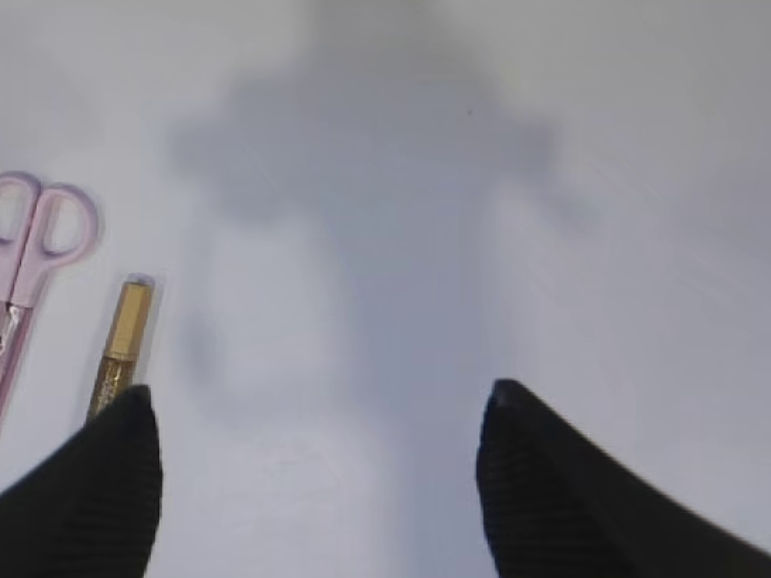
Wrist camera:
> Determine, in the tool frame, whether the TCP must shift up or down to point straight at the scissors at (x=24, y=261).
down
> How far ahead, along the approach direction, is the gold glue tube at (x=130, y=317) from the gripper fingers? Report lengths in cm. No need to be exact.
16
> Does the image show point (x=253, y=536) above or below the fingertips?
Below.
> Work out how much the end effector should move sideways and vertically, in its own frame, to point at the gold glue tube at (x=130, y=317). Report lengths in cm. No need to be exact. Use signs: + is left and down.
[+8, +7]
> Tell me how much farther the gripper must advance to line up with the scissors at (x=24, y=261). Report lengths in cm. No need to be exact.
18
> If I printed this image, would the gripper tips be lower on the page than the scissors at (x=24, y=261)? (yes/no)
Yes.
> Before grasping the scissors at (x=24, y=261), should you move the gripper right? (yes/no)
No.
